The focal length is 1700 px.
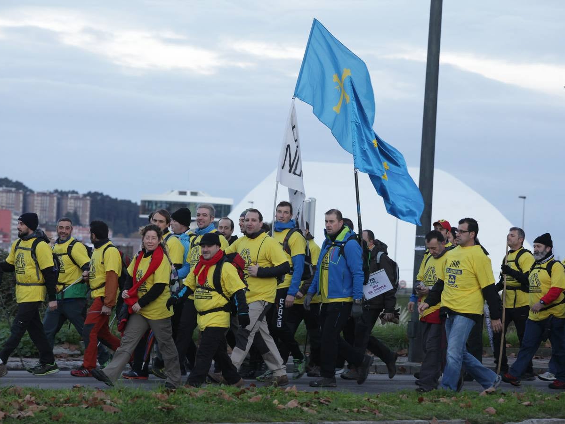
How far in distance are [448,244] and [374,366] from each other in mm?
2519

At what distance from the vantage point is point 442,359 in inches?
752

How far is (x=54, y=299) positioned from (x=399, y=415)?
5.94 metres

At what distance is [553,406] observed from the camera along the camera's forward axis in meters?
15.7

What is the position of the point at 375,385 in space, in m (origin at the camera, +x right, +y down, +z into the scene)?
(1.11, 2.09, 20.52)

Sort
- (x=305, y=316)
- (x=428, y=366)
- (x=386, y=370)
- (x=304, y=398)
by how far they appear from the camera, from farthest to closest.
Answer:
(x=386, y=370) > (x=305, y=316) > (x=428, y=366) > (x=304, y=398)

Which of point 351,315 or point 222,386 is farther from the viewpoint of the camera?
point 351,315

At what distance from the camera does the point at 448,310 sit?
17.2m

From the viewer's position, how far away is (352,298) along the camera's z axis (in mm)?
18847

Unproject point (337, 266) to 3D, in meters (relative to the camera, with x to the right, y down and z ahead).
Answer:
(0.61, 0.60, 18.92)

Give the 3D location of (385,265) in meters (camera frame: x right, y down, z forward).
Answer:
(1.29, 0.66, 21.38)

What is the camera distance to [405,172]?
2269cm

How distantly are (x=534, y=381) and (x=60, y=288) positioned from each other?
6683 millimetres

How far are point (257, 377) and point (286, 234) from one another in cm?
170

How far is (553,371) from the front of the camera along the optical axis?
71.2ft

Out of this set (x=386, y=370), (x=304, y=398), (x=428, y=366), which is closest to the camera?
(x=304, y=398)

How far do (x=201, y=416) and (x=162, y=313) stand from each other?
3720 millimetres

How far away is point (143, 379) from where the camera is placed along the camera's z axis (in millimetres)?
19302

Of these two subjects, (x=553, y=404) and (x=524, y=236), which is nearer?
(x=553, y=404)

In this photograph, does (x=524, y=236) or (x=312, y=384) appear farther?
(x=524, y=236)

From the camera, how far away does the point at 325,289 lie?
19.2 meters

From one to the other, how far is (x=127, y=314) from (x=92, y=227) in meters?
2.35

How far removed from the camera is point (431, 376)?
17400mm
